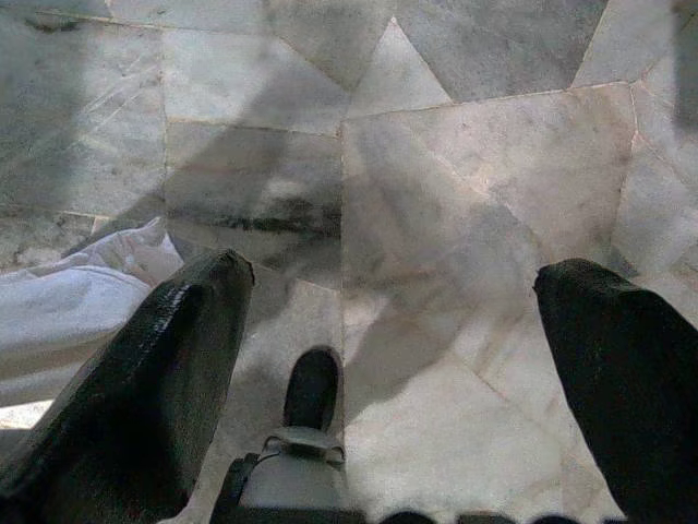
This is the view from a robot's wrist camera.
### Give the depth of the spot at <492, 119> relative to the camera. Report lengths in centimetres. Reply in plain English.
The camera sees the spot at <492, 119> at a depth of 70.0 cm.

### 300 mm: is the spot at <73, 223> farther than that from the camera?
yep

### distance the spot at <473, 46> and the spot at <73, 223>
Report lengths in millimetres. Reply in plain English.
From the spot at <473, 46> to the spot at <73, 223> it is 682 mm.

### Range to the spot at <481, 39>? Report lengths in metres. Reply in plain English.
The distance between the lens and the spot at <481, 39> is 0.710 m.

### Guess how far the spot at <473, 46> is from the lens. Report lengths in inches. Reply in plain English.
The camera is separated from the spot at <473, 46> by 27.9 in.

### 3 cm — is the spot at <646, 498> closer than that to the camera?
nope

